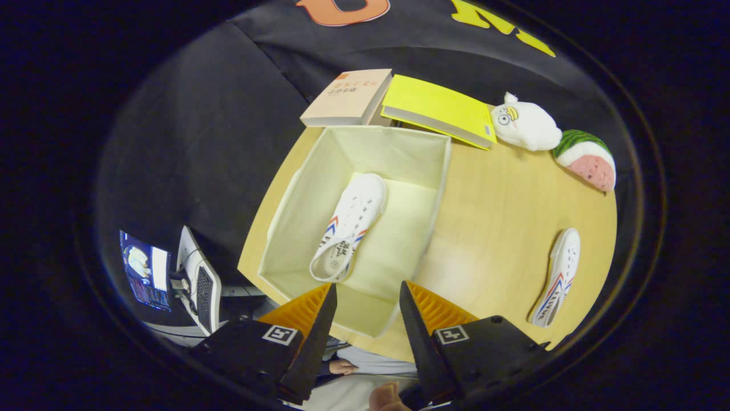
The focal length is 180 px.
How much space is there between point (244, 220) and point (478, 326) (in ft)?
3.186

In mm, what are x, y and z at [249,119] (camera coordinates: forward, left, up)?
(544, 502, 434)

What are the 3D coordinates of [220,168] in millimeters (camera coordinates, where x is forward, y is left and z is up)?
(556, 629, 201)

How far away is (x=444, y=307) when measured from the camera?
0.315 feet

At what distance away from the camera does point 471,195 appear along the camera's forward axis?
330 millimetres

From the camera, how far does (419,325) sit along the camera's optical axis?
80 millimetres

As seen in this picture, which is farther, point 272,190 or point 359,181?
point 272,190

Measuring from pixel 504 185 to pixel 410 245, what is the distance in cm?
25.7

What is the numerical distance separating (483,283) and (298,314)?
31.8 cm

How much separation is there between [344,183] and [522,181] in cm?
40.3

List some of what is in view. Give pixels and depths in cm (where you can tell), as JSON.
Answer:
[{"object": "wooden table", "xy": [502, 212], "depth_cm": 30.2}, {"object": "white plush toy", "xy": [524, 125]}, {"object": "cream fabric storage box", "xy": [297, 200], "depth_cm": 26.2}, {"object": "monitor", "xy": [145, 269]}, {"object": "watermelon plush", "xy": [587, 160]}]

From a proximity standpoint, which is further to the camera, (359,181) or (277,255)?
(359,181)

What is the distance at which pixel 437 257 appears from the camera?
30.7 centimetres

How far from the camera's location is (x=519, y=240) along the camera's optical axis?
10.74 inches

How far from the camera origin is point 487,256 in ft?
0.926

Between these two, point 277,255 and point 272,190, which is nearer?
point 277,255

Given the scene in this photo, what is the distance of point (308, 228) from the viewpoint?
0.301 m

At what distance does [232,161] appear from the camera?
0.592 meters
